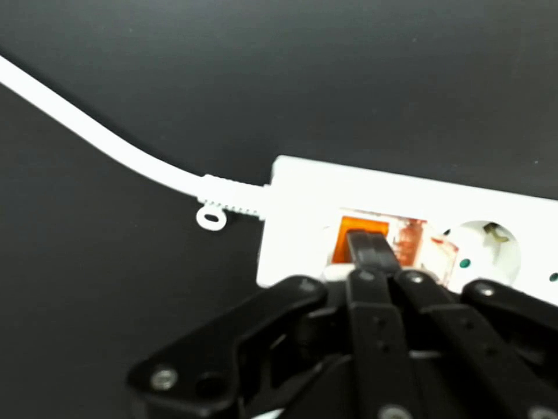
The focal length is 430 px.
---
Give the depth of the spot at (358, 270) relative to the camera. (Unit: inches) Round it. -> Roughly 5 inches.
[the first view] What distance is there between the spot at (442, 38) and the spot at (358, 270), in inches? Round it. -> Roughly 4 inches.
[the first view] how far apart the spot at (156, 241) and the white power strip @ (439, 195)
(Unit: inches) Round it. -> Roughly 5 inches.
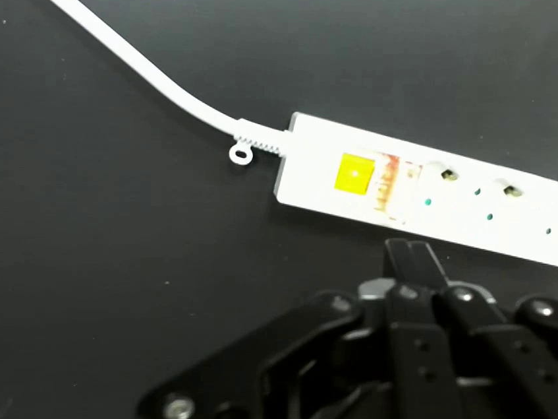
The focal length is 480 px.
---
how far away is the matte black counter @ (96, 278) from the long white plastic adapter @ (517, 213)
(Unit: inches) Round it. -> Roughly 10 inches.
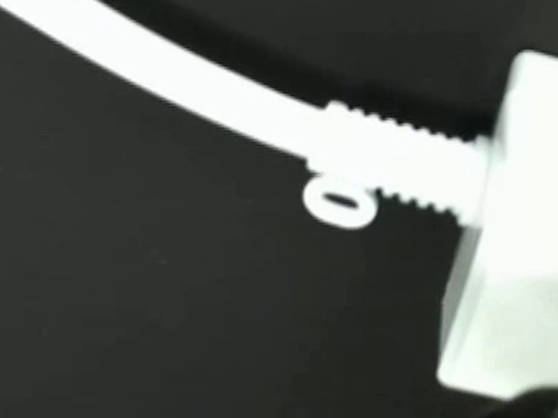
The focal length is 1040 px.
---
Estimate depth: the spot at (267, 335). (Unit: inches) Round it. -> Roughly 9 inches.
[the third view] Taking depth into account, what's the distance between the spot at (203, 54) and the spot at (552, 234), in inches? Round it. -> Roughly 3 inches.
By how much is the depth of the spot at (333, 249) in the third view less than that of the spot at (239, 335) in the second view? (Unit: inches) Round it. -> 4 inches.
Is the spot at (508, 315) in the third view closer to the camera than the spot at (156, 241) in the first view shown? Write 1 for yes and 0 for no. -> 1
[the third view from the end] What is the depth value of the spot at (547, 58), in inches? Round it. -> Roughly 7 inches.
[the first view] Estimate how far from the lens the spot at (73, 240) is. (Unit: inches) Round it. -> Roughly 8 inches.
